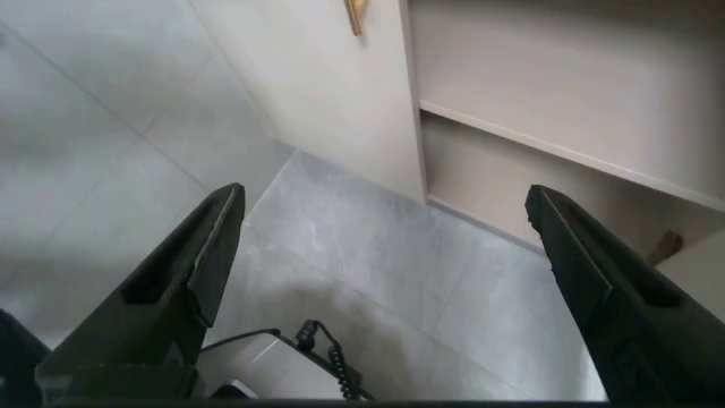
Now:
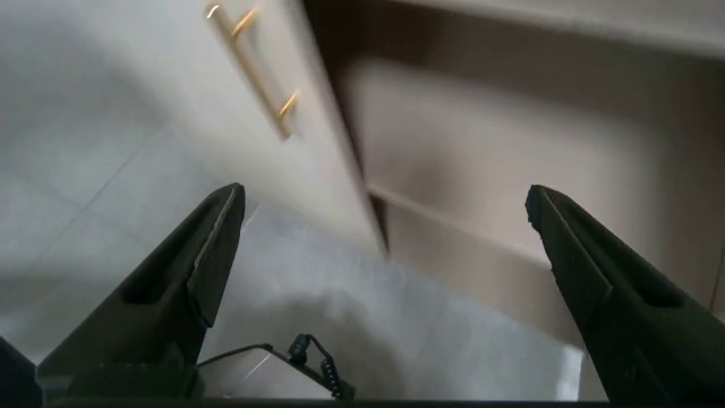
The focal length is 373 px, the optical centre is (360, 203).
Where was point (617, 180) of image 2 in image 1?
[676, 92]
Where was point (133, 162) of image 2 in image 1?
[183, 92]
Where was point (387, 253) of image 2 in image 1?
[428, 194]
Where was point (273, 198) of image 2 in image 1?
[313, 137]
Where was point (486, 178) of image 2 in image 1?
[541, 93]
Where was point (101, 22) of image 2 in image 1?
out of view
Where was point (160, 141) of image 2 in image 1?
[207, 73]
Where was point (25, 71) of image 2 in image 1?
out of view
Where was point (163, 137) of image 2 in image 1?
[211, 70]
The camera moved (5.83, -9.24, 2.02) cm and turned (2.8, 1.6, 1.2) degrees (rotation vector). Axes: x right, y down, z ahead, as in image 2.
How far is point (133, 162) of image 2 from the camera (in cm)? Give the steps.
In image 1: (183, 92)
Lens distortion: small
Without the rotation = (183, 92) rotated by (-2.8, -1.6, -1.2) degrees = (170, 114)
Parallax in y = 114 - 162 = -48 px
Pixels from centre = 114 - 203 = -89 px
Depth = (focal length * move down - pixels from centre * move ahead) / parallax = (373 * (-9.24) - (-89) * 2.02) / (-48) = (-3446.52 - (-179.78)) / (-48) = -3266.74 / (-48) = 68.1 cm
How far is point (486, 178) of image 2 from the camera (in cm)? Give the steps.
In image 1: (541, 93)
Lens distortion: small
Without the rotation = (541, 93) rotated by (-2.8, -1.6, -1.2) degrees = (524, 110)
Parallax in y = 110 - 178 = -68 px
Pixels from centre = 110 - 203 = -93 px
Depth = (focal length * move down - pixels from centre * move ahead) / parallax = (373 * (-9.24) - (-93) * 2.02) / (-68) = (-3446.52 - (-187.86)) / (-68) = -3258.66 / (-68) = 47.9 cm
